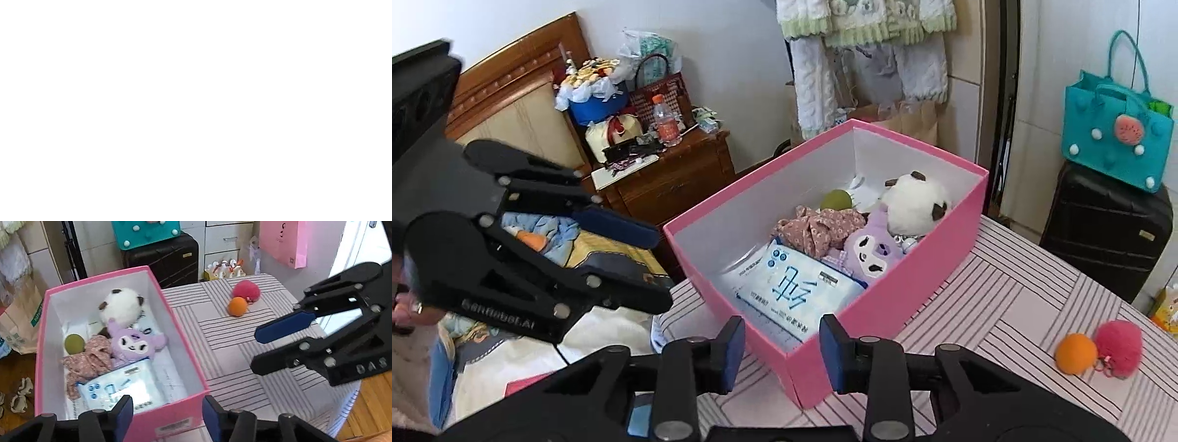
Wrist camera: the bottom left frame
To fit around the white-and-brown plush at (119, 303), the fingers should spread 0.081 m.
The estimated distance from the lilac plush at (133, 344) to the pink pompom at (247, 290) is 0.294 m.
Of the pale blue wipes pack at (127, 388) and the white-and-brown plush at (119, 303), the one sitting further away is the white-and-brown plush.
